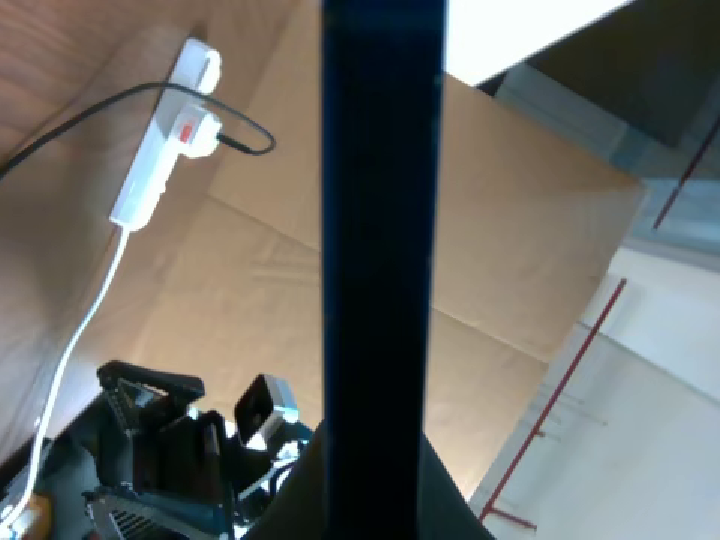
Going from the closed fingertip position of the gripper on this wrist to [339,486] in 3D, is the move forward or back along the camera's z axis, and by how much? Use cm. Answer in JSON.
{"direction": "back", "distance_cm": 3.6}

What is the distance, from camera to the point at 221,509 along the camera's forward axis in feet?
1.01

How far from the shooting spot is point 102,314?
65.6 centimetres

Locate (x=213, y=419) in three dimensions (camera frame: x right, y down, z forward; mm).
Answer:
(-117, 120, 395)

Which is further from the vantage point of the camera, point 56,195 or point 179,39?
point 179,39

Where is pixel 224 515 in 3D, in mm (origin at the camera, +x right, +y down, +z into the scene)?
(-86, 156, 310)

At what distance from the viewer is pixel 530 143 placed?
0.90 m

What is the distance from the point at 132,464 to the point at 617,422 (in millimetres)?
3408

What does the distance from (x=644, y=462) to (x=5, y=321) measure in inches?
130.87

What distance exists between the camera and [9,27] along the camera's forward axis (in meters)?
0.25

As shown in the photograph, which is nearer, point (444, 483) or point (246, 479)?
point (444, 483)

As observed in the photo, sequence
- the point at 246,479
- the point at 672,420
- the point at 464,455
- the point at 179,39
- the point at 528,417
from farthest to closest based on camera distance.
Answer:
the point at 528,417
the point at 672,420
the point at 464,455
the point at 179,39
the point at 246,479

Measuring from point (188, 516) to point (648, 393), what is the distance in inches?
124.20

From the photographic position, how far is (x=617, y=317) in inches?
117.12

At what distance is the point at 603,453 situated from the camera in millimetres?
3220

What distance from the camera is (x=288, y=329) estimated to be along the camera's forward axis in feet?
3.18

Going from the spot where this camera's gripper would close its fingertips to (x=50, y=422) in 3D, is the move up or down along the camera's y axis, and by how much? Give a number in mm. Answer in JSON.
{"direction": "down", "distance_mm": 171}

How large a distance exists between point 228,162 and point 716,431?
2613 mm

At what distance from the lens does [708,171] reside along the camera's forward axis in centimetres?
270.0

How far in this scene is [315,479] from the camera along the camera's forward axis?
0.07m

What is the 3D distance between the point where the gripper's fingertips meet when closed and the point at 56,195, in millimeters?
384

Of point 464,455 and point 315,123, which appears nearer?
point 315,123

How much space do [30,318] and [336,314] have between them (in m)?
0.49

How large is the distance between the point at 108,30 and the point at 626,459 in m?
3.50

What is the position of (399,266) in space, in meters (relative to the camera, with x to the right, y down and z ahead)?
(0.004, 0.000, 0.052)

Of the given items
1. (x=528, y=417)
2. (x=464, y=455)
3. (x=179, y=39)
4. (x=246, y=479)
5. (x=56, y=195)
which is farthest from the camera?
(x=528, y=417)

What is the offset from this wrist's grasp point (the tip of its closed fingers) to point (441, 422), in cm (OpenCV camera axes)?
(17.0, 28.5, 92.1)
